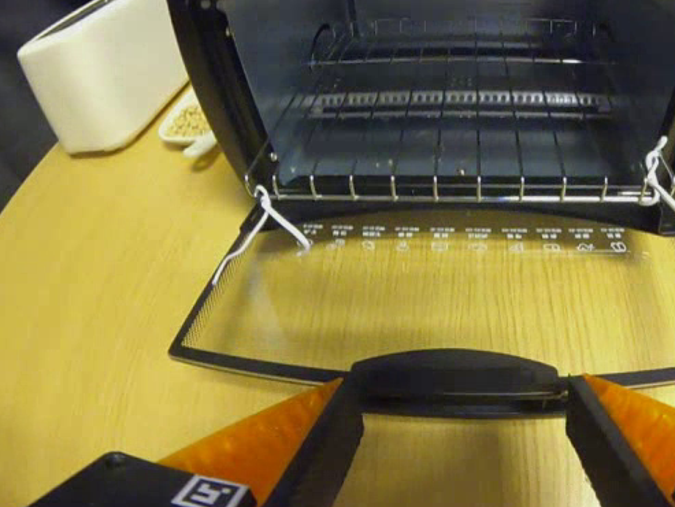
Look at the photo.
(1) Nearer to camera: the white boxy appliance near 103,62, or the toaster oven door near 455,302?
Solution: toaster oven door
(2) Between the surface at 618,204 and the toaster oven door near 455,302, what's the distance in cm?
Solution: 12
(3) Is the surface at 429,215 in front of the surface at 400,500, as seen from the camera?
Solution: no
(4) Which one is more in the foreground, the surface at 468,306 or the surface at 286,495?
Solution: surface at 286,495
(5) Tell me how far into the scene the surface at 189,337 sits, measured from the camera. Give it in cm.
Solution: 27
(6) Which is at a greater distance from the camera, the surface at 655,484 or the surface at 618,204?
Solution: surface at 618,204
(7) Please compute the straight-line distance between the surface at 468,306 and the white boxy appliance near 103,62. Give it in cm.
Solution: 40
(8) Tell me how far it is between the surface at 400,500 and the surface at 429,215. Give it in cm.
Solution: 20
